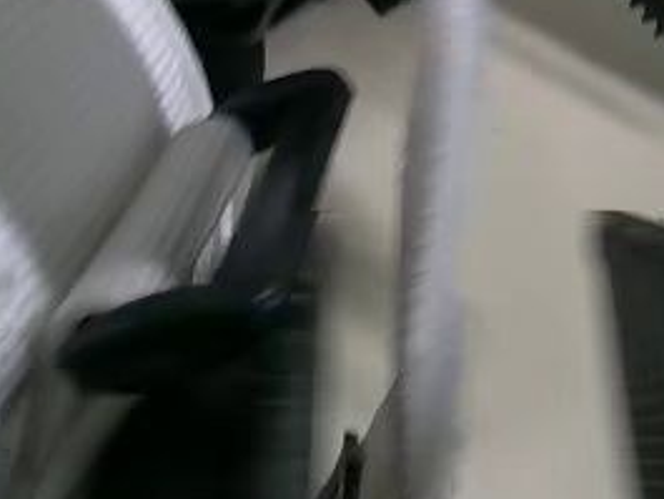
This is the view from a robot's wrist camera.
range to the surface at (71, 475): 0.069 metres
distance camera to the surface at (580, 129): 0.203 metres
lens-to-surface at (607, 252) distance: 0.092 metres
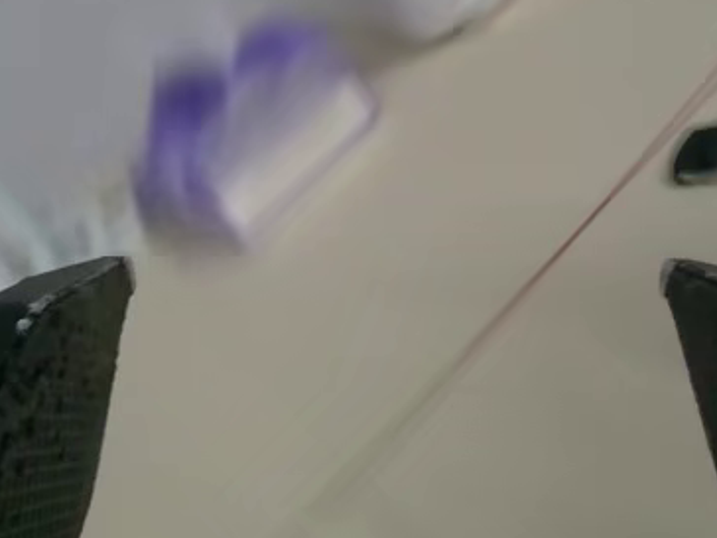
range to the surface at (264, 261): 0.374 metres
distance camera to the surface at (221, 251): 0.411 metres
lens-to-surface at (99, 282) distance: 0.089 metres
